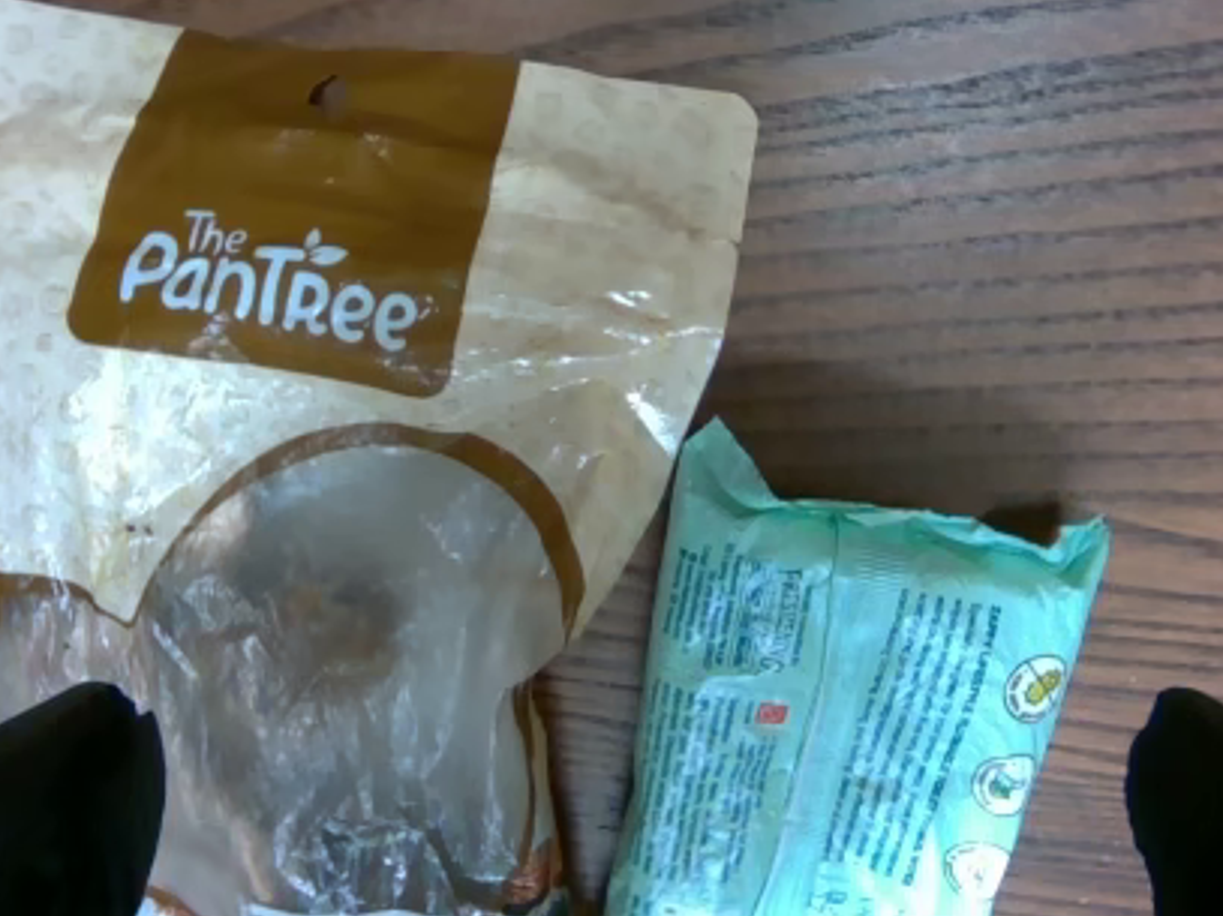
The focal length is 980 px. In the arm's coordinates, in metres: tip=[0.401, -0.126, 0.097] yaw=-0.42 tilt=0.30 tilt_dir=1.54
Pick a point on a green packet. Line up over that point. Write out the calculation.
Green packet: at (866, 629)
Where the gripper would land: (663, 507)
Gap right in the image ~ 0.036 m
Gap up in the image ~ -0.018 m
Image right, in the arm's axes = (cos(yaw), sin(yaw)) = (cos(-0.42), sin(-0.42)) = (0.913, -0.408)
Image up, in the arm's axes = (-sin(yaw), cos(yaw)) = (0.408, 0.913)
Move = gap right * image right + gap up * image up = 0.036 * (0.913, -0.408) + (-0.018) * (0.408, 0.913) = (0.026, -0.031) m
Target = tip + move = (0.401, -0.126) + (0.026, -0.031) = (0.427, -0.157) m
Distance to move = sqrt(0.026**2 + (-0.031)**2) = 0.040 m
Lined up to begin with (within 0.02 m)? 0.040 >= 0.02, so no
